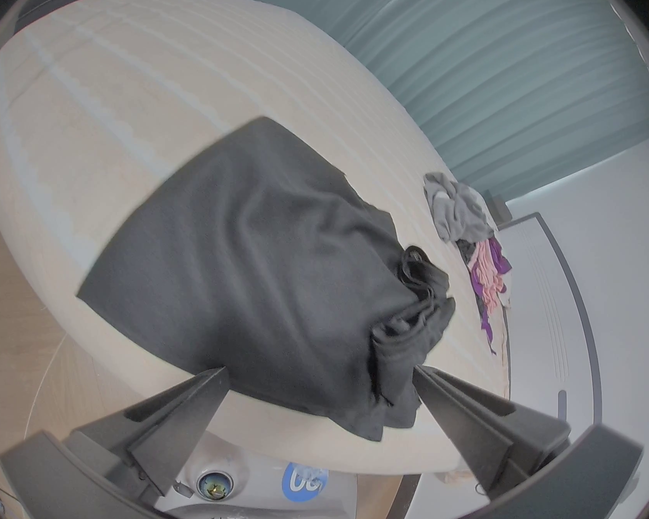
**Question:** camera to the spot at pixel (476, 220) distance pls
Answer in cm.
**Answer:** 39.1 cm

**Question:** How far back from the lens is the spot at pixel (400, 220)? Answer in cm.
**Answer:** 30.3 cm

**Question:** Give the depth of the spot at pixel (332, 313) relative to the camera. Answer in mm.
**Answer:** 148 mm

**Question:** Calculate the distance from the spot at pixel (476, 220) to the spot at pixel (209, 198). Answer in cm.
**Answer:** 50.5 cm

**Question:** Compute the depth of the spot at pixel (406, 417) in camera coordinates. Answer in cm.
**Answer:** 16.6 cm

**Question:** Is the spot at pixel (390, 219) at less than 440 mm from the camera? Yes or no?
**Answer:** Yes

